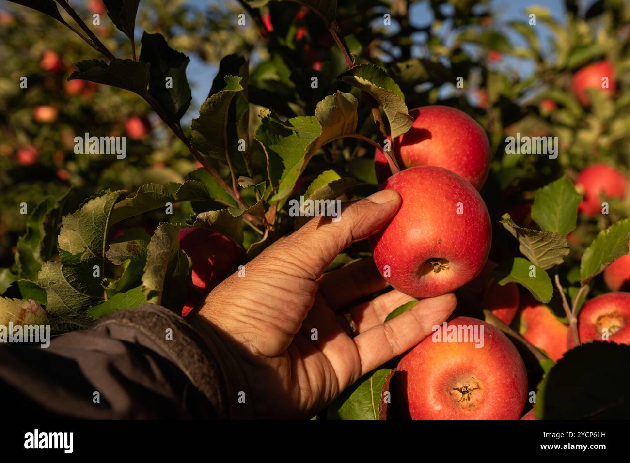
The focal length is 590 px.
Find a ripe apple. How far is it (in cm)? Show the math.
Pixel: (433, 232)
Opposite edges: (419, 297), (447, 171)
Apparent size = sqrt((447 - 419)^2 + (297 - 171)^2) = 129 px
Physical size: about 7.3 cm
Depth = focal length * physical size / apparent size = 590 * 7.3 / 129 = 33.4 cm
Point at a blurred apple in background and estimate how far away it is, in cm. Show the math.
Pixel: (599, 186)
Opposite edges: (577, 209), (617, 169)
Apparent size = sqrt((617 - 577)^2 + (209 - 169)^2) = 57 px
Physical size: about 6.3 cm
Depth = focal length * physical size / apparent size = 590 * 6.3 / 57 = 65.2 cm
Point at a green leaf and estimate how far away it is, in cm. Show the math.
Pixel: (79, 261)
Opposite edges: (62, 318), (99, 192)
Apparent size = sqrt((99 - 62)^2 + (318 - 192)^2) = 131 px
Physical size: about 7.7 cm
Depth = focal length * physical size / apparent size = 590 * 7.7 / 131 = 34.7 cm
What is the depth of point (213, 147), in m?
0.360
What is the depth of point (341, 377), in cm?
37.5
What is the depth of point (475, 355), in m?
0.349
